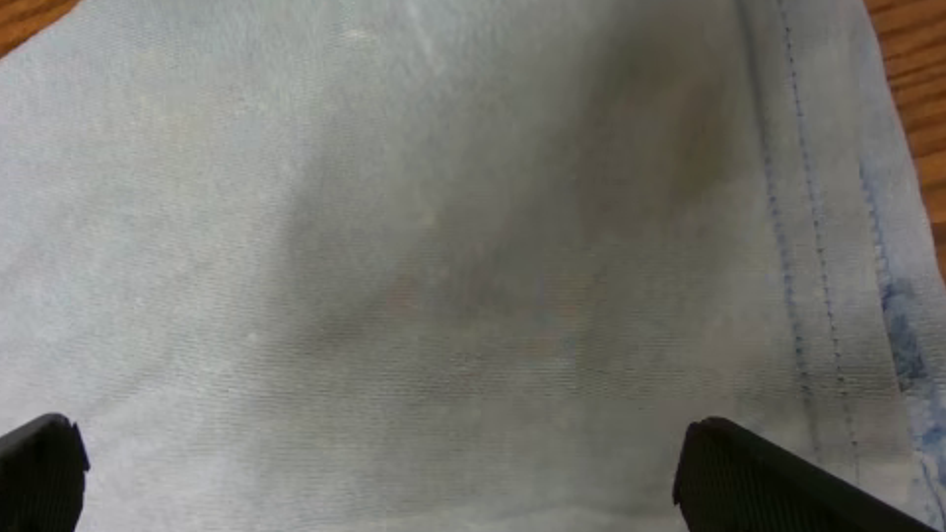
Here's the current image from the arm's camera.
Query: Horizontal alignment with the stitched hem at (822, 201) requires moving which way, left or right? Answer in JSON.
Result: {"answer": "right"}
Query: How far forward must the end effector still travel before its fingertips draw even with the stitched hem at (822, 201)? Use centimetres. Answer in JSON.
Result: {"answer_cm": 4.4}
